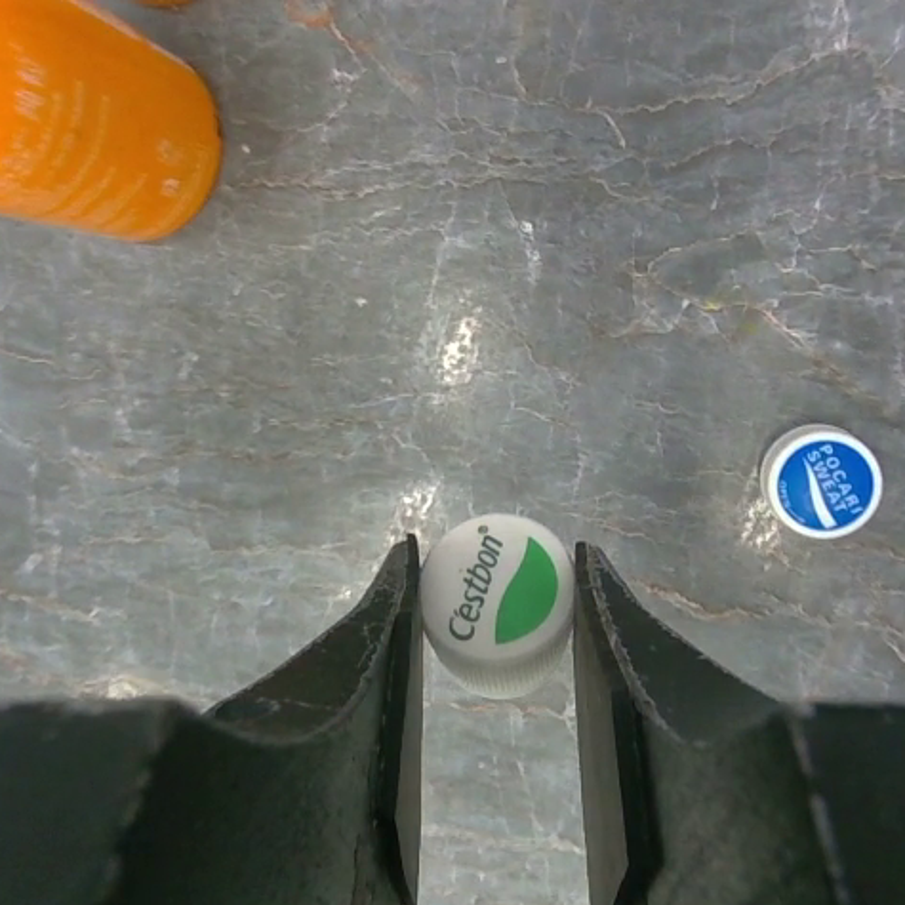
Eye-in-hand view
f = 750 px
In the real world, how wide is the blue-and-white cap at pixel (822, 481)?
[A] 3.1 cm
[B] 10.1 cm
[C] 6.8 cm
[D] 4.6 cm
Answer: A
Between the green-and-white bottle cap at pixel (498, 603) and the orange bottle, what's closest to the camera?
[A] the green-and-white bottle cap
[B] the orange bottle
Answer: A
